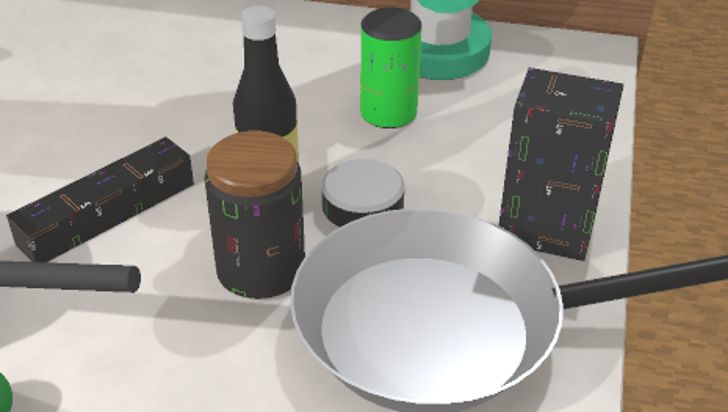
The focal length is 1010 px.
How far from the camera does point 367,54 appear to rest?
43.52 inches

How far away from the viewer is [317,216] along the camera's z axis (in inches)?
41.04

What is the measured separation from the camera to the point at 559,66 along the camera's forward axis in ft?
4.130

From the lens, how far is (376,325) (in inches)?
36.31

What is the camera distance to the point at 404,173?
1098 mm

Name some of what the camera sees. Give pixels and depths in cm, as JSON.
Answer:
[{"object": "can", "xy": [360, 190], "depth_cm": 102.1}]

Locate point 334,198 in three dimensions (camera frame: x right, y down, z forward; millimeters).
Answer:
(-30, -8, 1011)

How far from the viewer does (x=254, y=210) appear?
873mm

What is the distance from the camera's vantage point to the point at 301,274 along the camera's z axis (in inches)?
36.10

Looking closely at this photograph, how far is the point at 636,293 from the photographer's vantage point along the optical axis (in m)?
0.898

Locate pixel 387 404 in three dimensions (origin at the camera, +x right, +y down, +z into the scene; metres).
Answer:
(0.020, 0.166, 0.838)
